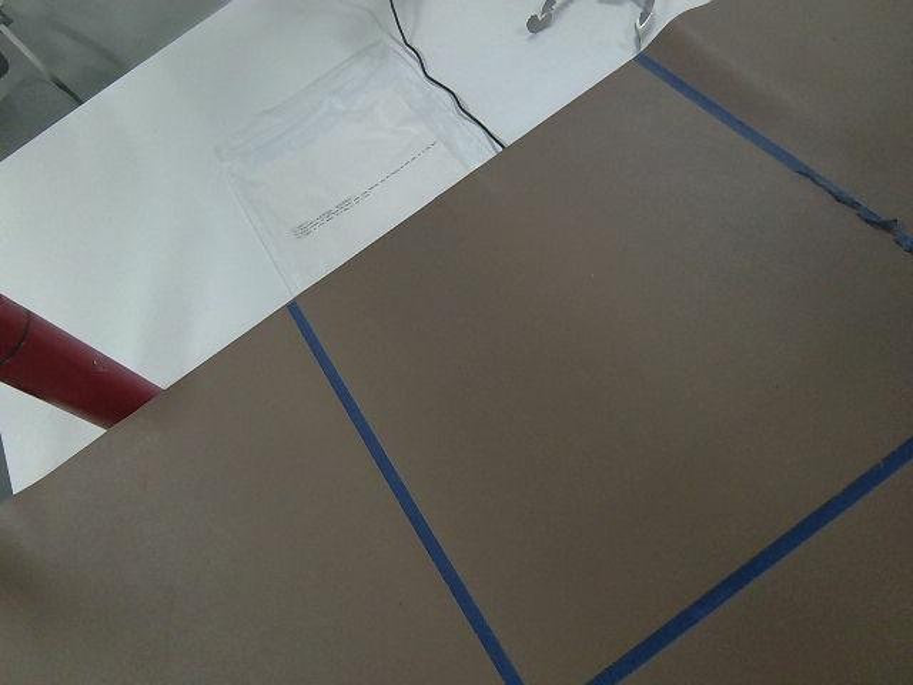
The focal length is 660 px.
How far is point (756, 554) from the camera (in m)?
0.411
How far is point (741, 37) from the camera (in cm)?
60.2
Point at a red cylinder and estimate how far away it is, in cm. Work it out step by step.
Pixel: (57, 378)
Endpoints: (46, 401), (81, 341)
Size in pixels = √((81 − 46)² + (401 − 341)²) = 69 px
Real size ≈ 6.1 cm
Distance = focal length × real size / size in pixels = 660 × 6.1 / 69 = 58.3 cm
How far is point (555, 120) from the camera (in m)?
0.617
